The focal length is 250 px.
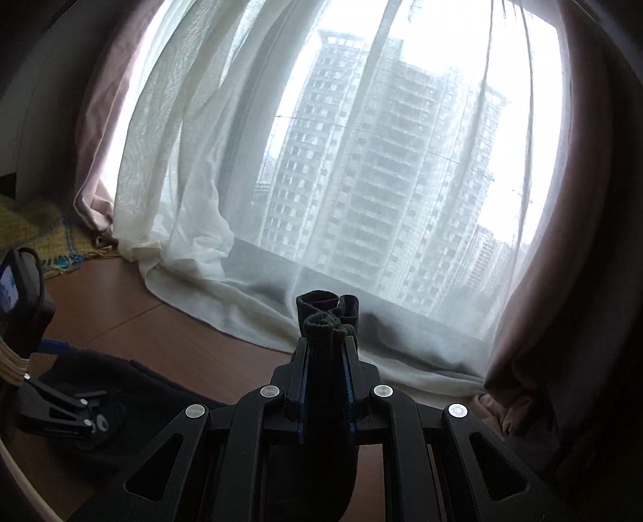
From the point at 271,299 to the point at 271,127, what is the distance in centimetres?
34.2

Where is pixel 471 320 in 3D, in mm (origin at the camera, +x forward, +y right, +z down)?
(416, 287, 90)

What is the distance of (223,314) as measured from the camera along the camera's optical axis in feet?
1.503

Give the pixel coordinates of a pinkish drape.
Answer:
(535,321)

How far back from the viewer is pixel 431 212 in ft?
1.176

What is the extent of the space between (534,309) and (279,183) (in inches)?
18.07

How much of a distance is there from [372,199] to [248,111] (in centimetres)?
28.9

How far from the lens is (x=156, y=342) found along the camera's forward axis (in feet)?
1.094

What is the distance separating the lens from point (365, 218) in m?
0.401

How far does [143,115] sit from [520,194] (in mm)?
693

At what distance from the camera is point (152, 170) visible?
404 mm

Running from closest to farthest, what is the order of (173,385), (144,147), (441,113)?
(173,385)
(441,113)
(144,147)

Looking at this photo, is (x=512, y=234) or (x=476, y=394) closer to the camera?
(x=512, y=234)

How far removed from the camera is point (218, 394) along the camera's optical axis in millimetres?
298

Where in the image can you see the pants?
[328,317]

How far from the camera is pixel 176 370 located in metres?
0.304

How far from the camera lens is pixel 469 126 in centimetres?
27.2

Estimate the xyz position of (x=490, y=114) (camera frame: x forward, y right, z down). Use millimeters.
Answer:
(247, 250, -241)

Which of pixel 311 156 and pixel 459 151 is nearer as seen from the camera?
pixel 459 151
